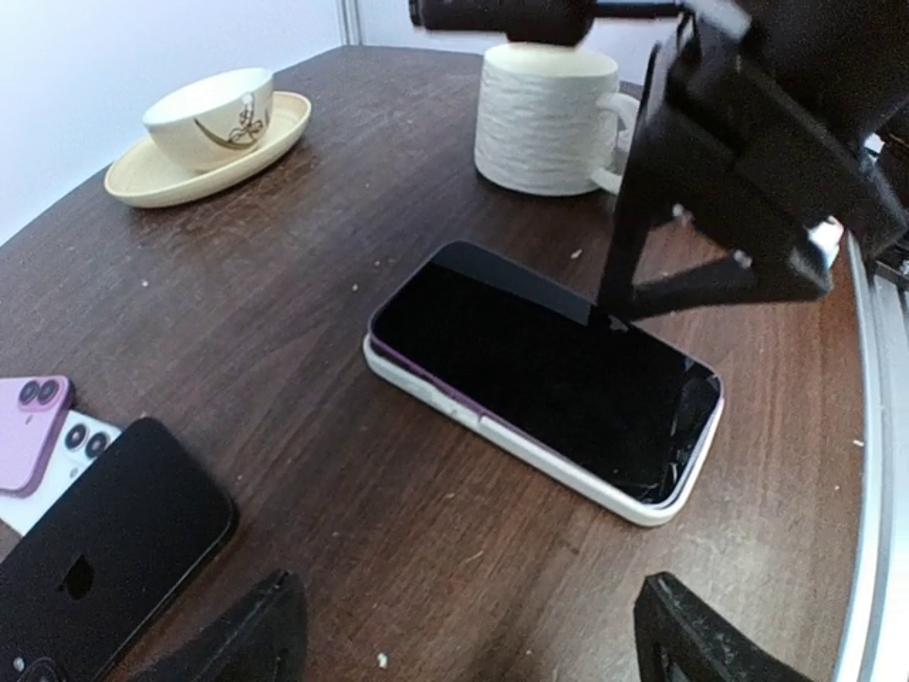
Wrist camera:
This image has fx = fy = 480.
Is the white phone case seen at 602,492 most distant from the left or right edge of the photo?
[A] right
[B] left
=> [B]
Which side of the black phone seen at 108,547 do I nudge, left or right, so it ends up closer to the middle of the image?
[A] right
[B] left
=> [B]
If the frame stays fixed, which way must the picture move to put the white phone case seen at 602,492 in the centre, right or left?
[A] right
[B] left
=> [B]
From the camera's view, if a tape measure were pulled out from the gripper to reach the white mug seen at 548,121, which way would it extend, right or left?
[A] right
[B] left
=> [A]
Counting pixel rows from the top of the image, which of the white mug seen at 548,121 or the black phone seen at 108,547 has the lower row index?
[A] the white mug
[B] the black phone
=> [A]
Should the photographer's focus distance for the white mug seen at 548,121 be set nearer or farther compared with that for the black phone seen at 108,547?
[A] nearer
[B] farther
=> [B]
